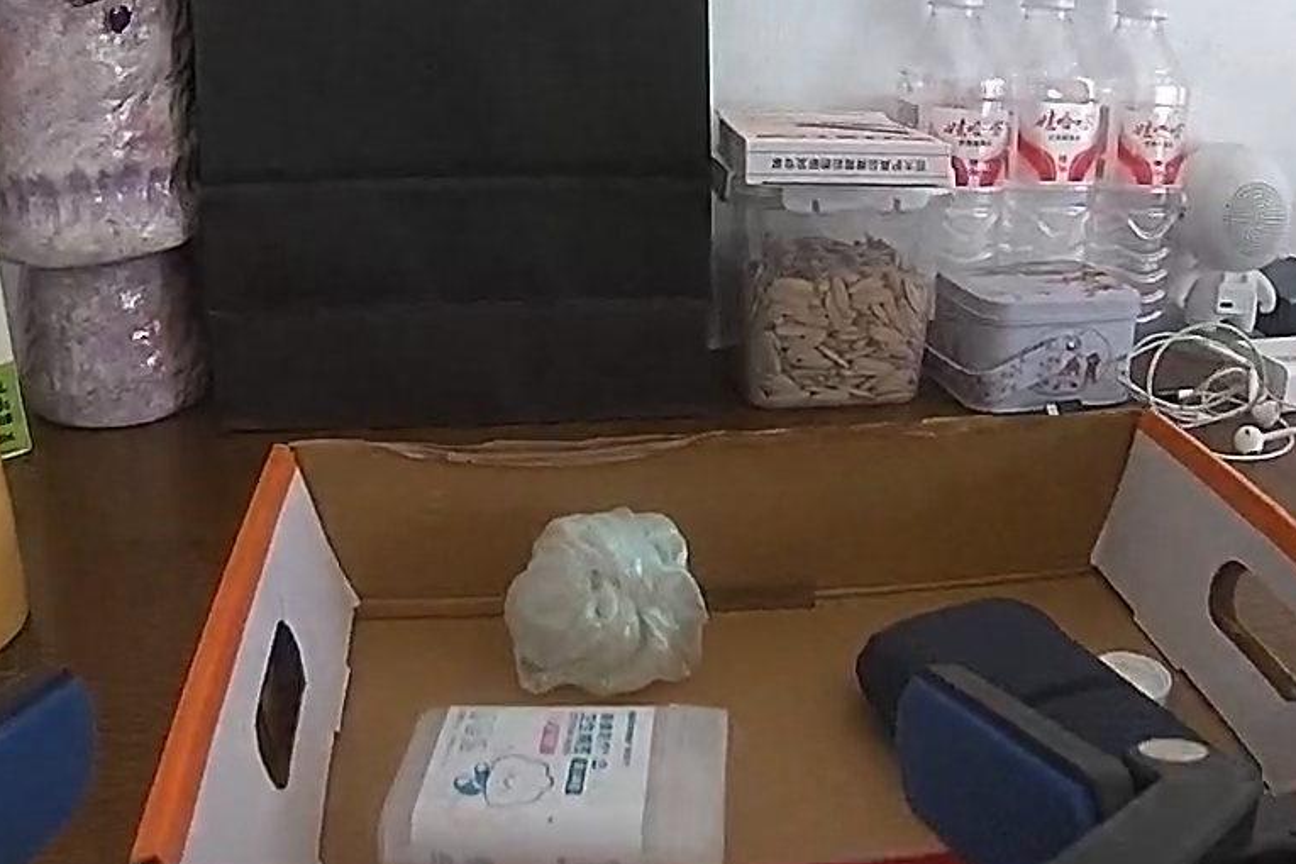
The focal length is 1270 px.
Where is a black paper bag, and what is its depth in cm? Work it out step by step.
Pixel: (456, 102)
Edge pixels: (193, 18), (707, 10)
Size in pixels = √((707 − 193)² + (18 − 10)²) = 514 px
Actual size ≈ 24.9 cm
Distance from the camera = focal length × actual size ÷ size in pixels = 1270 × 24.9 ÷ 514 = 61.5 cm
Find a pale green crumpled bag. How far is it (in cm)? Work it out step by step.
Pixel: (609, 602)
Edge pixels: (506, 626), (697, 580)
Size in pixels = √((697 − 506)² + (626 − 580)²) = 196 px
Actual size ≈ 6.3 cm
Distance from the camera = focal length × actual size ÷ size in pixels = 1270 × 6.3 ÷ 196 = 40.8 cm
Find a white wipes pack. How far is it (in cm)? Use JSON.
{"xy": [558, 788], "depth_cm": 29.4}
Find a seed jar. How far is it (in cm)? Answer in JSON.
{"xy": [837, 288], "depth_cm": 62.7}
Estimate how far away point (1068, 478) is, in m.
0.448
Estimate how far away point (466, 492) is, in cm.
44.5
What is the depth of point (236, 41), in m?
0.595
